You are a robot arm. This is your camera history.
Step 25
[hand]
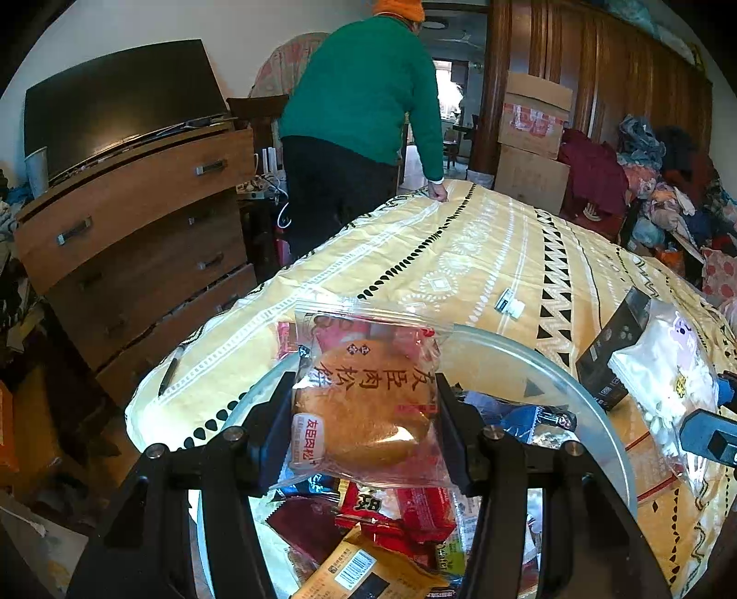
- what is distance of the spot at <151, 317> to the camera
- Close to 30.3 in.
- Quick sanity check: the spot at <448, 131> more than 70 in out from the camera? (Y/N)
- Y
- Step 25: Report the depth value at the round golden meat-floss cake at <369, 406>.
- Around 3.7 in.
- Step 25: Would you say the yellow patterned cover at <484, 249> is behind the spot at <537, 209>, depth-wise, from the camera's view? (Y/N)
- N
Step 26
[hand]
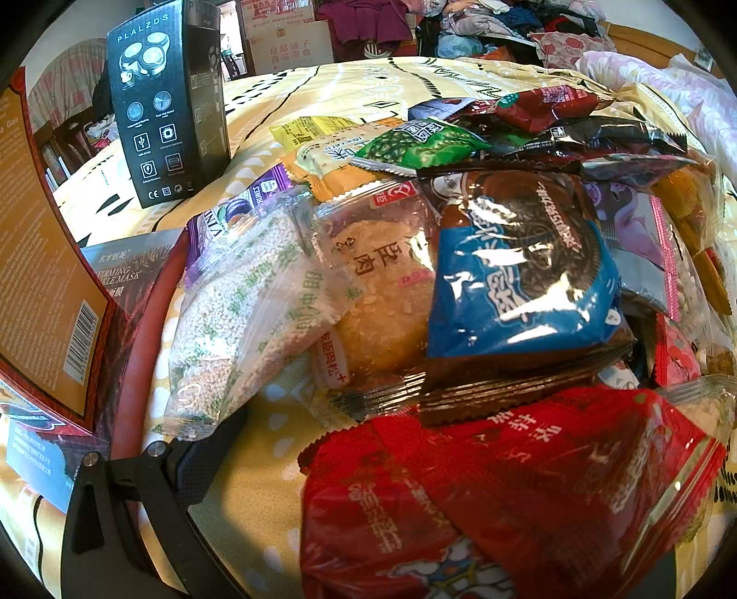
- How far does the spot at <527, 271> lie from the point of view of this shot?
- The spot at <527, 271> sits about 2.7 in away.
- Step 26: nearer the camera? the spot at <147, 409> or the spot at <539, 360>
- The spot at <539, 360>, by the look of it.
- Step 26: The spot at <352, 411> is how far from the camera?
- Roughly 3.4 in from the viewpoint.
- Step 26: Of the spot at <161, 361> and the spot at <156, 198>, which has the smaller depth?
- Going with the spot at <161, 361>.
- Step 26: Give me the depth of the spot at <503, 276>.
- The spot at <503, 276> sits about 2.7 in away.
